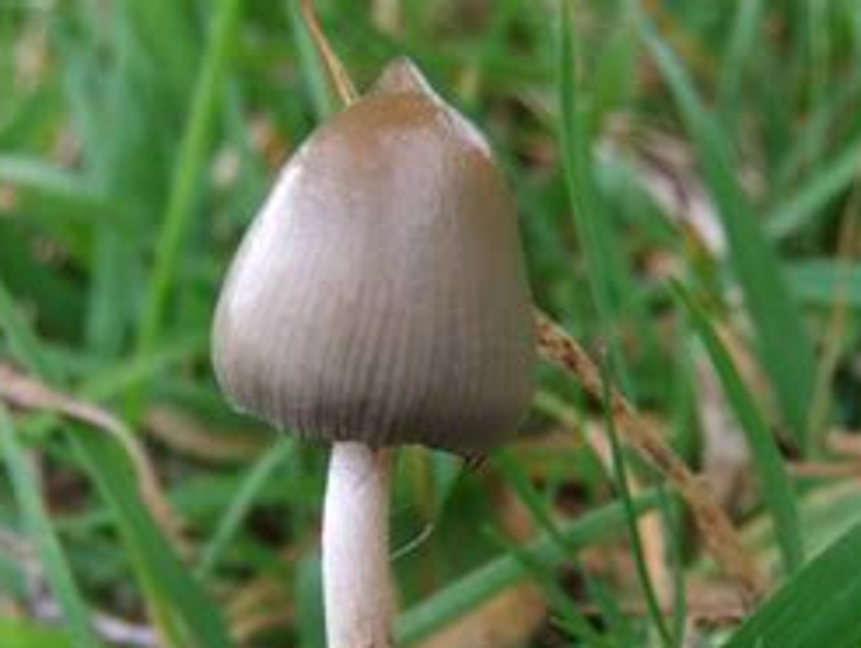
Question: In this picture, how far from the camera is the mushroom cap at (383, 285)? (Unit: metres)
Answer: About 0.086 metres

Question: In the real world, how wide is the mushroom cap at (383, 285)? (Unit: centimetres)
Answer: About 0.9 centimetres

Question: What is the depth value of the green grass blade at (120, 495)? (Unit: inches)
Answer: About 4.4 inches

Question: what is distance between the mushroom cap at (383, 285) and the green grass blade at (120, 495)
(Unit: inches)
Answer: About 1.1 inches

